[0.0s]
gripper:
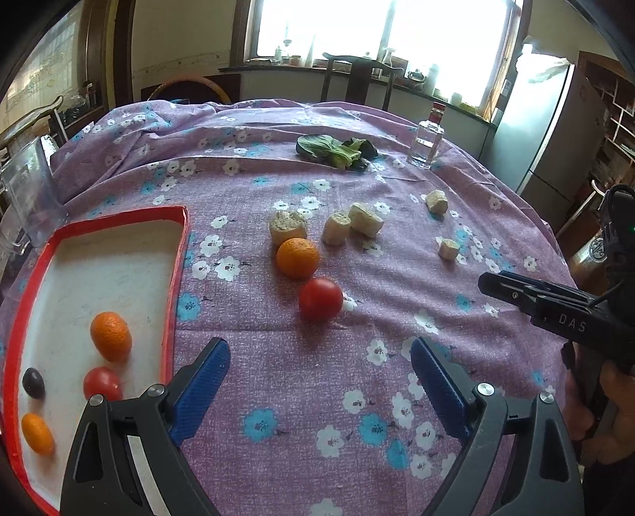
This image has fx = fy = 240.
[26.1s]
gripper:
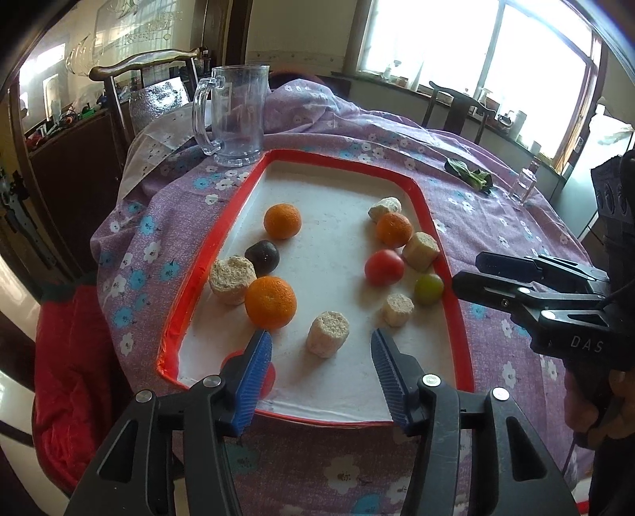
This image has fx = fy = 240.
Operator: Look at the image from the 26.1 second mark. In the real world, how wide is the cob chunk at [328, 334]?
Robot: Around 0.9 inches
